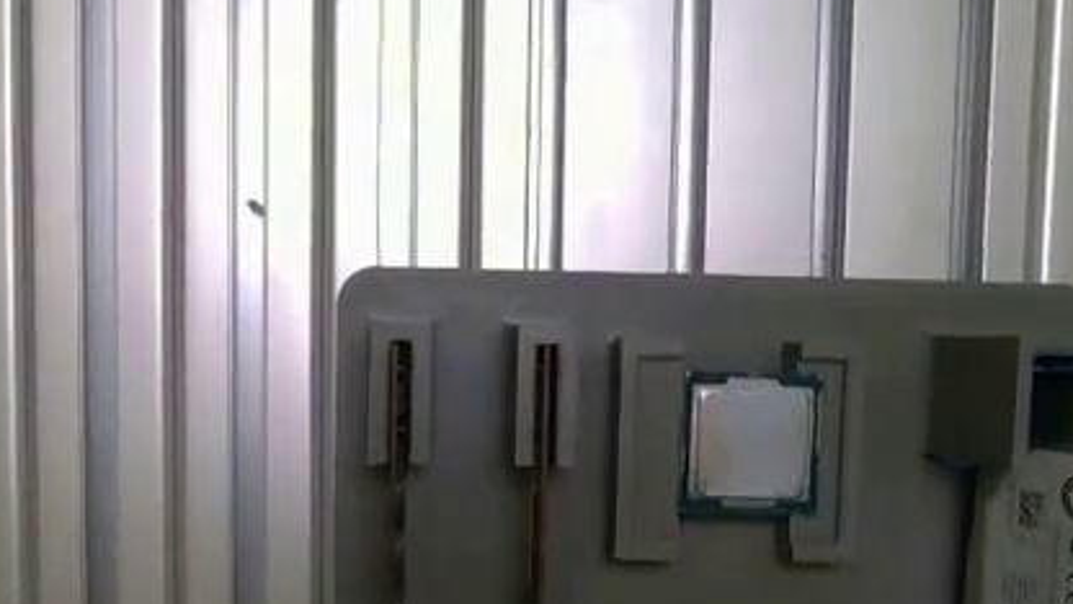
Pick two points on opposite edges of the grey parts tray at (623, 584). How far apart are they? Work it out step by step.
Physical size ~ 17.0 cm
Edges: (335, 577), (954, 594)
Size in pixels = sqrt((954 - 335)**2 + (594 - 577)**2) = 619 px
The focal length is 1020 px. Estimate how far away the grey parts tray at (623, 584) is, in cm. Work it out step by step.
Depth = focal length * physical size / size in pixels = 1020 * 17.0 / 619 = 28.0 cm
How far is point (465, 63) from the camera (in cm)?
27.2
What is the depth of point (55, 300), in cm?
27.1
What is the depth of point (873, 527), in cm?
27.8
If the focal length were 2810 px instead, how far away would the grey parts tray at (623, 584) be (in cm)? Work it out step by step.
Depth = focal length * physical size / size in pixels = 2810 * 17.0 / 619 = 77.2 cm
